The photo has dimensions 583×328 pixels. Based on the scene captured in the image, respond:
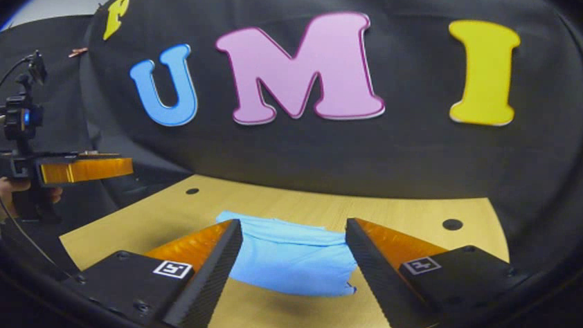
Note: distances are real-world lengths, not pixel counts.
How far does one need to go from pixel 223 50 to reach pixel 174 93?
247 millimetres

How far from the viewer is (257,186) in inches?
31.09

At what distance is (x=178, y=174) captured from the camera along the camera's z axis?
2.703ft

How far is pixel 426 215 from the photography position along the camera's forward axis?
1.886 feet

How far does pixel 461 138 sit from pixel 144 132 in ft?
3.322

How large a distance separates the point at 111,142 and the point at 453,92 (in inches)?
47.47

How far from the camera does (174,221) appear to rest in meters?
0.651

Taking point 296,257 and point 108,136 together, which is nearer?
point 296,257

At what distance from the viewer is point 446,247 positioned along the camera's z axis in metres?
0.420

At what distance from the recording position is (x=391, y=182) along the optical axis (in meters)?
0.585

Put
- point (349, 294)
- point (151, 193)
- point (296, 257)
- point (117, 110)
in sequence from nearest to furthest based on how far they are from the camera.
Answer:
point (349, 294)
point (296, 257)
point (117, 110)
point (151, 193)

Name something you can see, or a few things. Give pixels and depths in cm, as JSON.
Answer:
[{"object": "folded shirt", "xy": [288, 259], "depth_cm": 47.3}]

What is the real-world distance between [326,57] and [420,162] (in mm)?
388

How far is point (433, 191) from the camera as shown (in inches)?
22.02

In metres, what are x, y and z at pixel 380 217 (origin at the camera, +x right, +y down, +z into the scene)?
(0.266, 0.191, 0.616)

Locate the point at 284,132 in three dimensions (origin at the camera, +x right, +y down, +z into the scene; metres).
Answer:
(-0.018, -0.096, 0.588)

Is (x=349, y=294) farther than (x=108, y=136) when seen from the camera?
No

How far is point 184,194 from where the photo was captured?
2.750 ft
